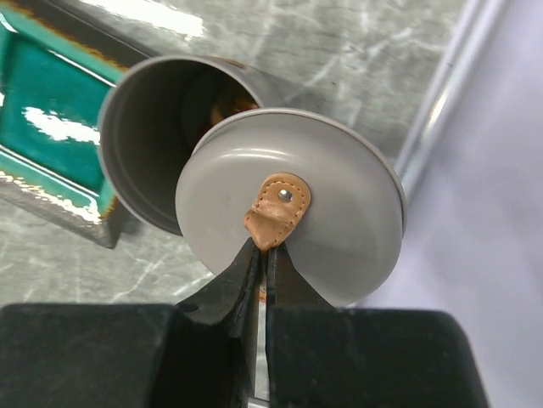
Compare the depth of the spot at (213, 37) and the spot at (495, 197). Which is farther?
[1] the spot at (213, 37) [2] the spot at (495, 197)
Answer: 1
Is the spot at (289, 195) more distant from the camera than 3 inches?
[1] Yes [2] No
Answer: 1
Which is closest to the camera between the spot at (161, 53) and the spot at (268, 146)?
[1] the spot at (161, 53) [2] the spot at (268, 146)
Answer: 2
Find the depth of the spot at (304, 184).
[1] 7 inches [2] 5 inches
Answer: 2
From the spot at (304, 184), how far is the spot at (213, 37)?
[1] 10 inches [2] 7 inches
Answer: 1
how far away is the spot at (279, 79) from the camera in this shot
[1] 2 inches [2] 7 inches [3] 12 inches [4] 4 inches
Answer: 3
